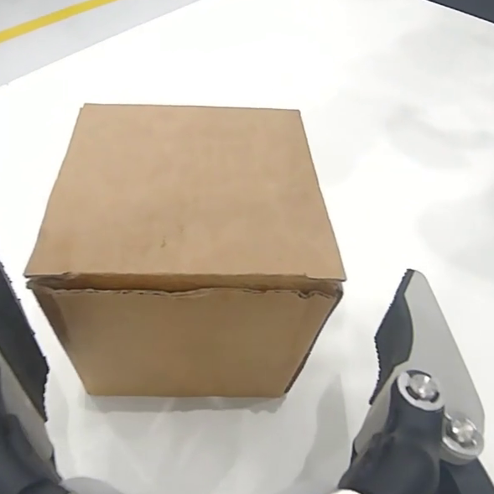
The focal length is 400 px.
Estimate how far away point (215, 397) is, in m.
0.164
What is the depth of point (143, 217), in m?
0.113
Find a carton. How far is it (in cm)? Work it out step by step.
Position in the image: (187, 252)
Opposite edges: (33, 248), (339, 256)
Span in pixels = √((339 − 33)² + (256 − 248)²) = 306 px
Physical span ≈ 8.1 cm
Distance from the camera = focal length × physical span / span in pixels = 400 × 8.1 / 306 = 10.6 cm
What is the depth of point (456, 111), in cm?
29.6
